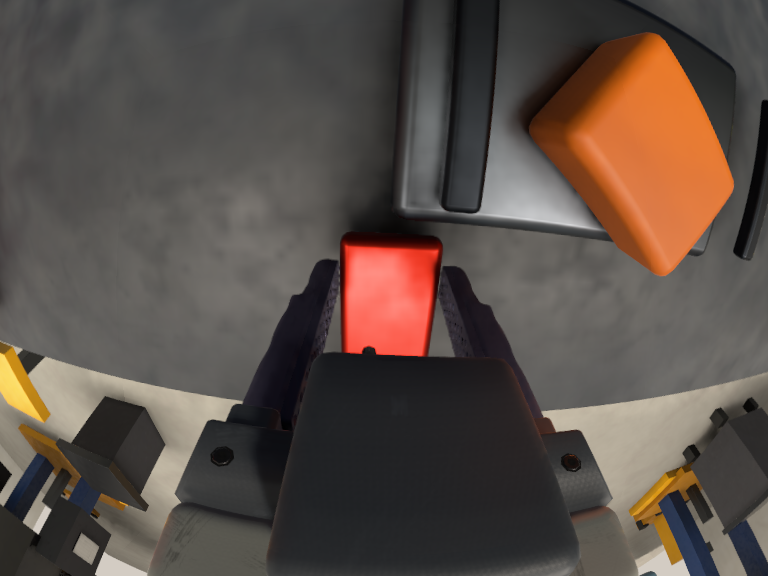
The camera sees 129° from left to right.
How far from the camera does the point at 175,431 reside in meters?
1.607

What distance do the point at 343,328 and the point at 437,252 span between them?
64mm

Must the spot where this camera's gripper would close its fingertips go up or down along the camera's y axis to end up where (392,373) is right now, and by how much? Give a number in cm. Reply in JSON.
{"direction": "down", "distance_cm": 1.7}

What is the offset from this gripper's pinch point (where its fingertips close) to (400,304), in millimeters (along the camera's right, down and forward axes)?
(5, 13, 2)

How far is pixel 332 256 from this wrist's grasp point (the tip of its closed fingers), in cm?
4.3

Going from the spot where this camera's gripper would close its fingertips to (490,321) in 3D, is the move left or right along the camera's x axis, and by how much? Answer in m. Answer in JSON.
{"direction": "right", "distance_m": 0.036}

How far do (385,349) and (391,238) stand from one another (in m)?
0.062

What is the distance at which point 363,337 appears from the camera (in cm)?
18.0

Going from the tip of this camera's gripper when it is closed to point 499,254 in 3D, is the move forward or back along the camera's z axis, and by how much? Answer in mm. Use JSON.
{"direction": "forward", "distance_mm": 24}

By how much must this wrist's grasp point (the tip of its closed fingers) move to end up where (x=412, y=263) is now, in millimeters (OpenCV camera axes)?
(11, -6, -8)

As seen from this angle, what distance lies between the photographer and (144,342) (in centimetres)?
22.7

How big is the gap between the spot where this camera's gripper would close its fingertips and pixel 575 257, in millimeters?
122

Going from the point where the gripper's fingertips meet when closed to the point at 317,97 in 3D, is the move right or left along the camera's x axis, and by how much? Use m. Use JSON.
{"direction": "left", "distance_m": 0.037}

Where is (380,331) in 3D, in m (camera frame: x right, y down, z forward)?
(-0.002, 0.023, 0.178)

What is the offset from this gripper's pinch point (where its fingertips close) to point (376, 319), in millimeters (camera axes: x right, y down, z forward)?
(-7, 21, 7)

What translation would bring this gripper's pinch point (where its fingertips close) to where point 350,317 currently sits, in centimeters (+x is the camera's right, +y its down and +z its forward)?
(-2.0, 2.0, 0.6)

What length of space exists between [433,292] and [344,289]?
4.4 centimetres

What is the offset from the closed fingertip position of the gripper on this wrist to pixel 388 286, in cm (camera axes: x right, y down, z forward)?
(-0.1, 0.4, -0.2)

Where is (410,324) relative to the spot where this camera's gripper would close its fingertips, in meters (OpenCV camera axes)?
(0.011, 0.024, 0.008)

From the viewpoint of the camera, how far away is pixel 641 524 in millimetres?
2515
